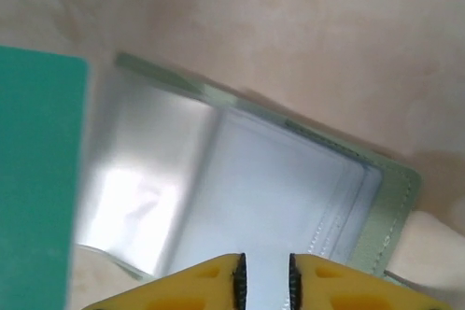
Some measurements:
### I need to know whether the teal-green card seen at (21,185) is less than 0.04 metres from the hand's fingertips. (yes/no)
No.

